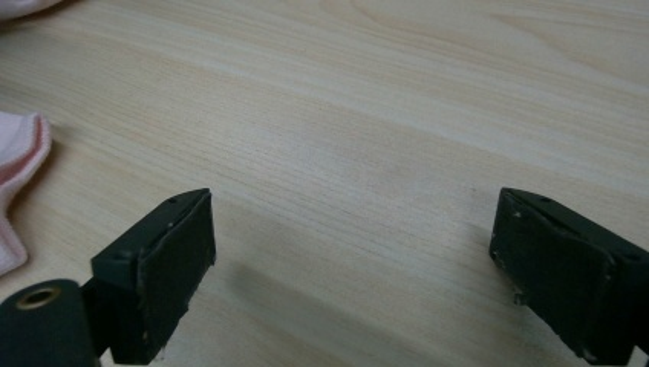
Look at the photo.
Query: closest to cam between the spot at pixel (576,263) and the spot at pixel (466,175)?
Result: spot at pixel (576,263)
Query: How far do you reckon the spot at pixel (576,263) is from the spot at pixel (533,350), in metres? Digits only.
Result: 0.042
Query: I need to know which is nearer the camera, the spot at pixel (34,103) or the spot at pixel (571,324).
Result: spot at pixel (571,324)
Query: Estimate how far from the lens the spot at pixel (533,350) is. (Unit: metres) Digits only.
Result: 0.090
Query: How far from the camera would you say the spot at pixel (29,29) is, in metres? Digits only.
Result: 0.174
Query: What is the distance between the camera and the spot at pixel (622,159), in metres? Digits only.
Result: 0.111
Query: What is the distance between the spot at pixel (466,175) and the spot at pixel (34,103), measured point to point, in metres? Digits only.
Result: 0.186
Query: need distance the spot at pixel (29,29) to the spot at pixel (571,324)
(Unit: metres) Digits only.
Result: 0.255
